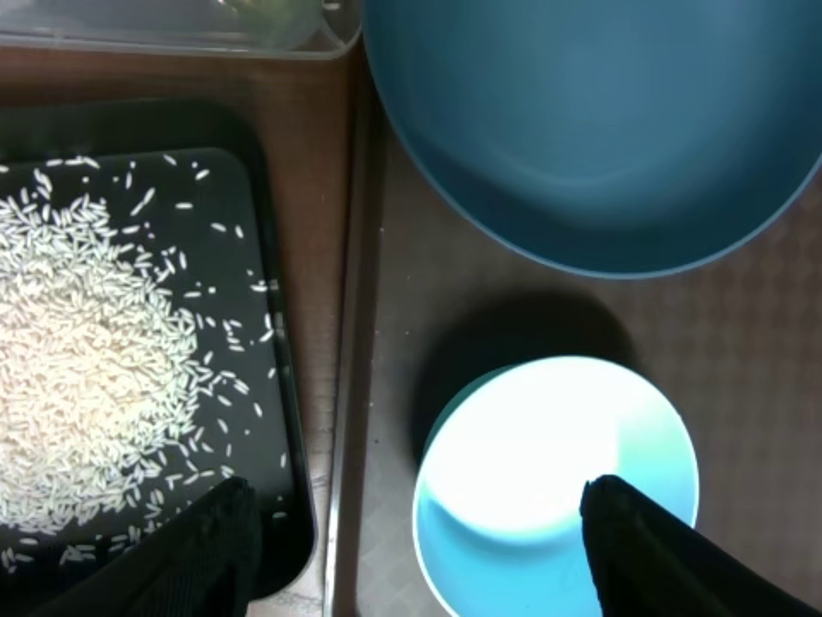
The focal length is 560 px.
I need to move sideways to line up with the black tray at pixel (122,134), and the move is 4.6 inches to the left.
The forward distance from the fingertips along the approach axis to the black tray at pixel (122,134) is 6.3 inches.
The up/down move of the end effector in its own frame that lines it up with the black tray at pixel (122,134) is 1.5 inches up.
